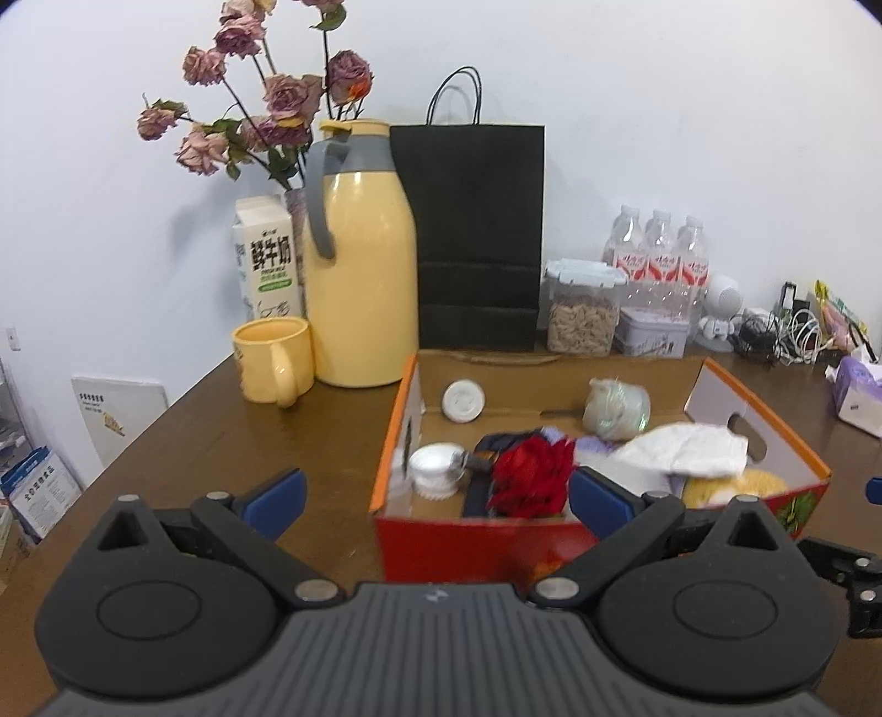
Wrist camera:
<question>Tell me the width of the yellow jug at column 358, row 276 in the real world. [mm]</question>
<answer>131 millimetres.</answer>
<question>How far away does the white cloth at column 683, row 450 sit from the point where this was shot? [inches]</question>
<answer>9.9 inches.</answer>
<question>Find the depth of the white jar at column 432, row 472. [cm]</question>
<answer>29.9 centimetres.</answer>
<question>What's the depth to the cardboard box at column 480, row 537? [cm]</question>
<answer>19.6 centimetres.</answer>
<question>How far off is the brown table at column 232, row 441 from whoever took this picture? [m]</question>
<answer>0.375 metres.</answer>
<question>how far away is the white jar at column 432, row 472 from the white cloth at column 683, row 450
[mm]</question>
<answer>186 millimetres.</answer>
